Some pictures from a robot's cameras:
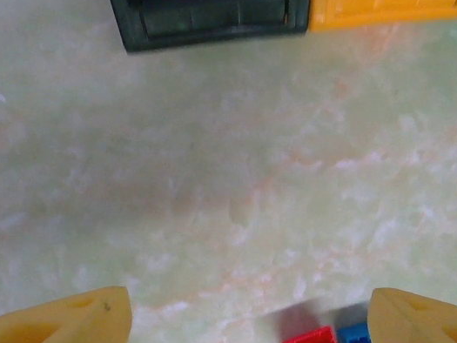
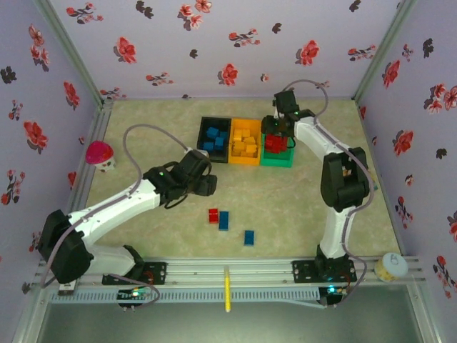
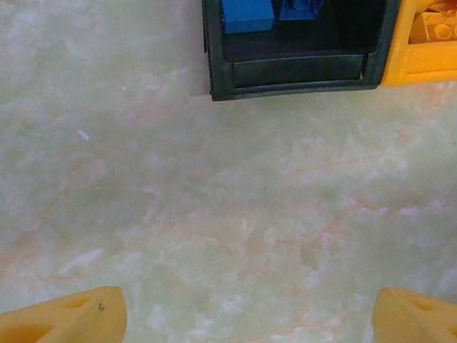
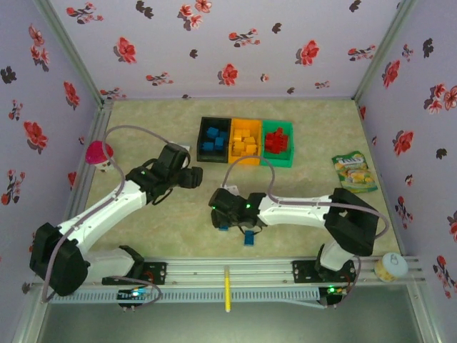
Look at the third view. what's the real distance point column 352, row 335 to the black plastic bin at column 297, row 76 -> around 18.0 centimetres
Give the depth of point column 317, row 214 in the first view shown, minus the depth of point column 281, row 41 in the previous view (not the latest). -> -3.7 centimetres
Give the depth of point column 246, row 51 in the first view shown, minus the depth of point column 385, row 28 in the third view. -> 4.1 centimetres
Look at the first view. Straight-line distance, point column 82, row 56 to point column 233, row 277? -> around 18.8 centimetres
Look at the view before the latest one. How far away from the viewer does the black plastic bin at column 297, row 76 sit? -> around 23.0 centimetres
